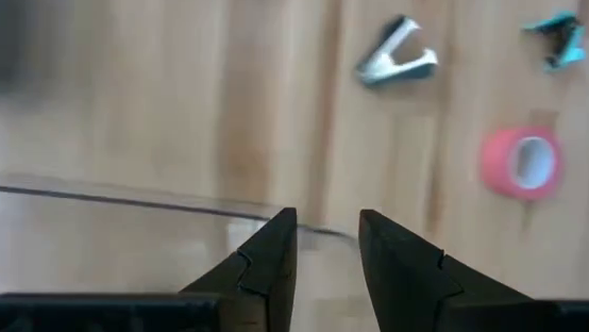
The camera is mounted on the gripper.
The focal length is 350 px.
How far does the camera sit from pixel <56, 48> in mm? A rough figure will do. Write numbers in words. two hundred twenty-six millimetres
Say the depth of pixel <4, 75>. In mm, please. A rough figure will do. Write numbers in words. two hundred sixteen millimetres
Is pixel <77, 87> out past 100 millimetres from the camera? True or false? true
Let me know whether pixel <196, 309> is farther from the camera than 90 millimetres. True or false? false
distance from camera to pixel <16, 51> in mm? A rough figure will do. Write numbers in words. two hundred nineteen millimetres
